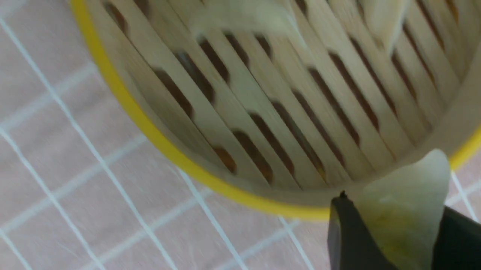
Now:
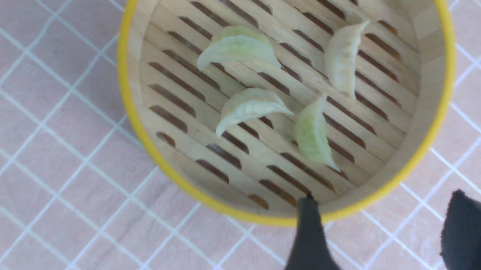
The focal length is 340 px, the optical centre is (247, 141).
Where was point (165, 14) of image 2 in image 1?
out of view
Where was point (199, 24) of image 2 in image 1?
out of view
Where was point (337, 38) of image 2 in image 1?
out of view
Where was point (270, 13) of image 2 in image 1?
out of view
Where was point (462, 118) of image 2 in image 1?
out of view
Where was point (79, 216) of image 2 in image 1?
out of view
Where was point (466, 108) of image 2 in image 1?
out of view
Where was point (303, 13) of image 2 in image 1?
out of view
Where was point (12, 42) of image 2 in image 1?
out of view
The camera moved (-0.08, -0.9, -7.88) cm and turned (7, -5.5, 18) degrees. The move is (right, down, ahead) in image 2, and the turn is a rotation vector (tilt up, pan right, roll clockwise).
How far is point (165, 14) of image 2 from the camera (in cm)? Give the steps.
In image 1: out of view, so can't triangulate
Estimated depth ≈ 26.2 cm
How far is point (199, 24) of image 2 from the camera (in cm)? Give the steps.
In image 1: out of view, so can't triangulate
Estimated depth ≈ 26.5 cm
